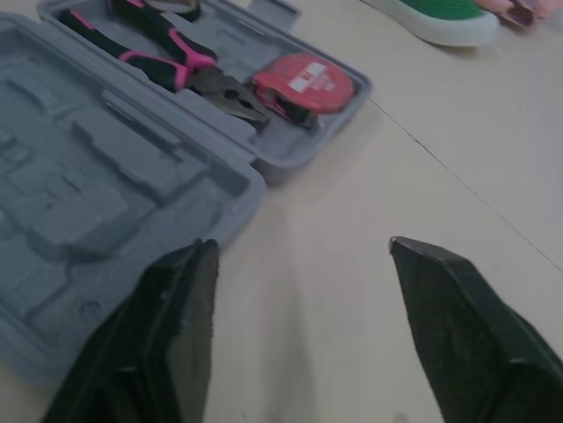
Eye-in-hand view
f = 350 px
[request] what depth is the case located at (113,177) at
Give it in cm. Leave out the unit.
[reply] 15.9
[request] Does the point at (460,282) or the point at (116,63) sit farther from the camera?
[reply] point at (116,63)
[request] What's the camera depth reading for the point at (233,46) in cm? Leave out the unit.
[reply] 25.6
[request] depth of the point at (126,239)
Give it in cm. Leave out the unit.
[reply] 14.5
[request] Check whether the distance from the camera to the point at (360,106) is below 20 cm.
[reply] No
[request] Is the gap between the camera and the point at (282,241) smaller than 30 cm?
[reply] Yes
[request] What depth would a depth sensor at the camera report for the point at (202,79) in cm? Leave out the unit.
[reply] 20.7
